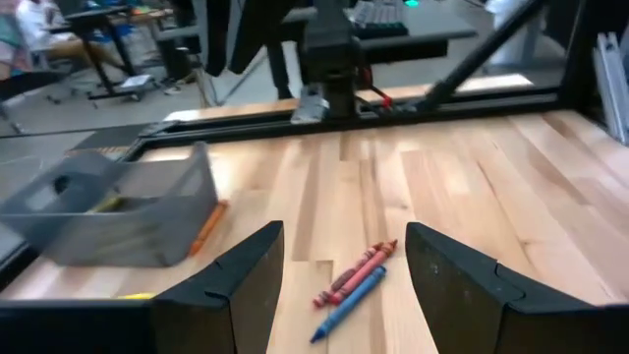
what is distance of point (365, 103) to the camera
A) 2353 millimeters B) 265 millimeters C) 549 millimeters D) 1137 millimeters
C
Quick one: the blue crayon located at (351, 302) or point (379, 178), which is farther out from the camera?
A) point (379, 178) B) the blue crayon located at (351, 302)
A
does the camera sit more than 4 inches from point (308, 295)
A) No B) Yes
B
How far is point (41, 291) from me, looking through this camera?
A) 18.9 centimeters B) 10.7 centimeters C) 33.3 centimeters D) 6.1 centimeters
C
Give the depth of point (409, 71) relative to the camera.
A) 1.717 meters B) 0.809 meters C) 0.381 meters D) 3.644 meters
B
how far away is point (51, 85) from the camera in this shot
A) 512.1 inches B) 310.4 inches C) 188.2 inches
C
